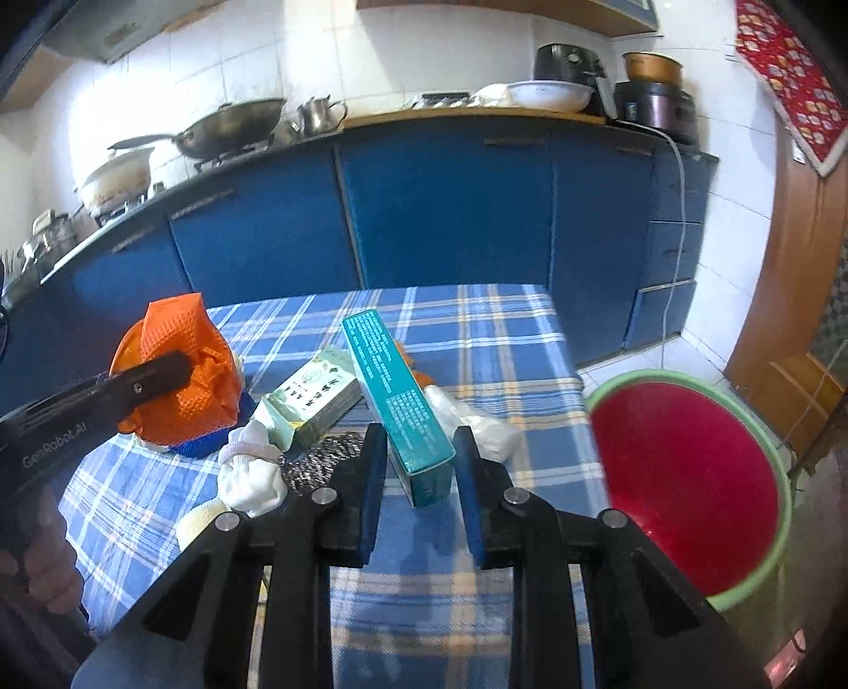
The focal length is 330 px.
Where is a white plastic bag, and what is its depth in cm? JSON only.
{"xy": [496, 439], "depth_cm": 19.1}
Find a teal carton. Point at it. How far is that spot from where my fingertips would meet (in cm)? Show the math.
Where the fingertips would meet: at (423, 440), depth ~ 12.9 cm
Teal carton: at (419, 445), depth ~ 11.1 cm
Forward = object depth - fingertip depth = 11.1 - 12.9 = -1.8 cm
Right of the fingertips ~ -0.2 cm
Down from the fingertips ~ -0.3 cm
Straight-line distance = sqrt(forward**2 + right**2 + down**2) = sqrt((-1.8)**2 + (-0.2)**2 + (-0.3)**2) = 1.8 cm
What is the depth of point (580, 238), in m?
0.73
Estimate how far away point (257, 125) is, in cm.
59.3
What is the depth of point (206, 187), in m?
0.47
